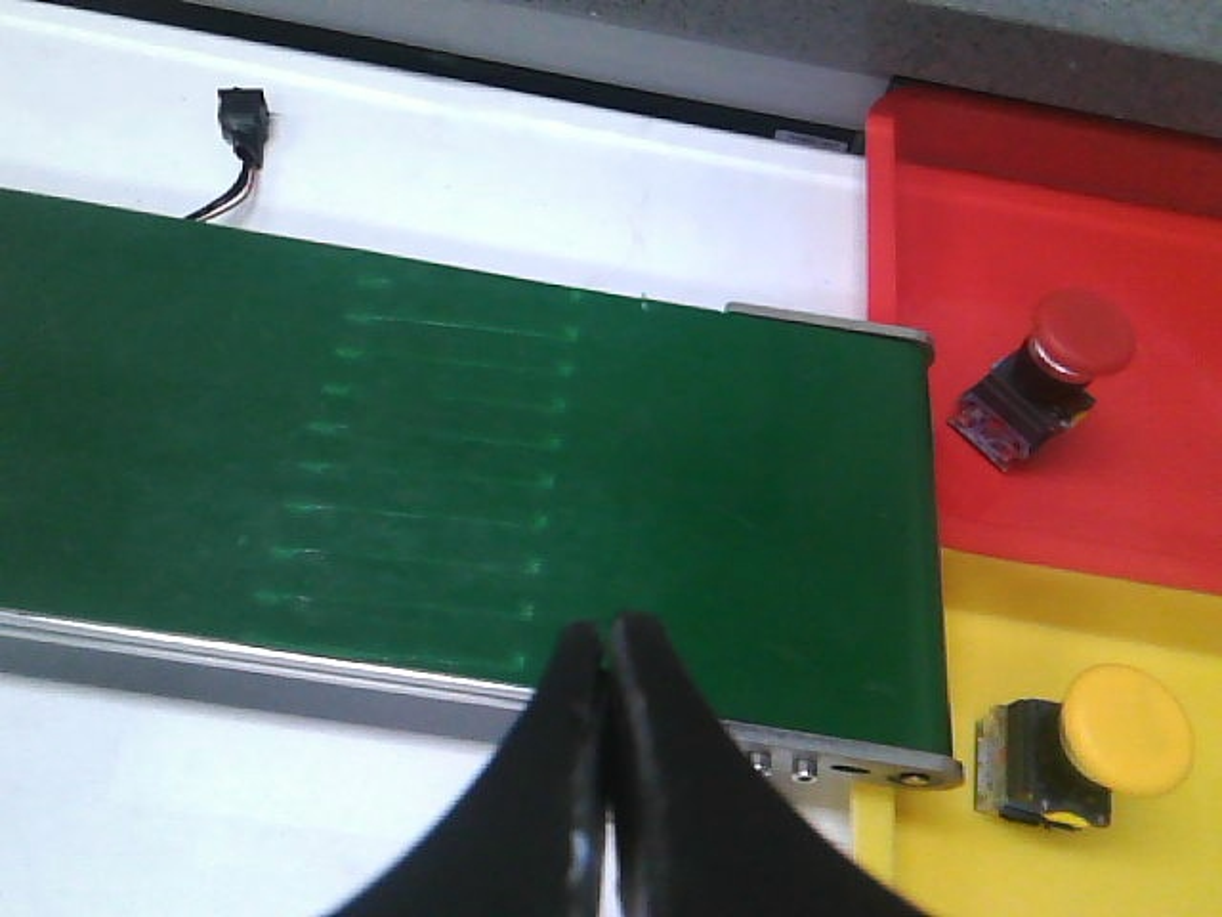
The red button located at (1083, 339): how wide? Roughly 3.7cm.
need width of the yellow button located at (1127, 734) Roughly 3.7cm.
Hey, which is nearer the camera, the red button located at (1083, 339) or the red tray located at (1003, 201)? The red button.
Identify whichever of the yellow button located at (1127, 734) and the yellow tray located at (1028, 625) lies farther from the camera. The yellow tray.
